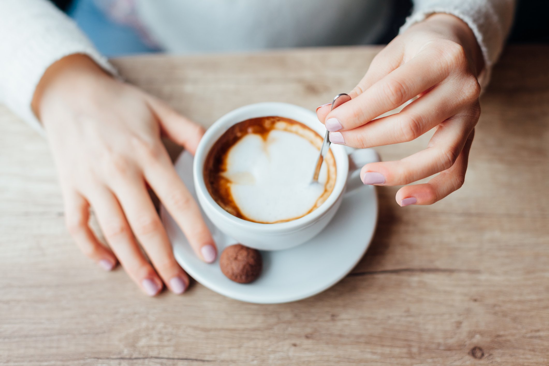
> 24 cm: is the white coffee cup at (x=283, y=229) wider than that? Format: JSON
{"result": false}
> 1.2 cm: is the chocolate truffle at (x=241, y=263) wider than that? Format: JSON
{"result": true}
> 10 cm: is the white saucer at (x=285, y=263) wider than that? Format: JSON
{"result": true}
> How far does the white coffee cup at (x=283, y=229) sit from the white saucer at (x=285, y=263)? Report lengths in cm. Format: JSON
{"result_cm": 4.6}
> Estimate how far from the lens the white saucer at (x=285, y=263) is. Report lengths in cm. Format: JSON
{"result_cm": 31.2}
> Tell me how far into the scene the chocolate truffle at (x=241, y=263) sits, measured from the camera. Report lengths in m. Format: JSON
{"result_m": 0.293}
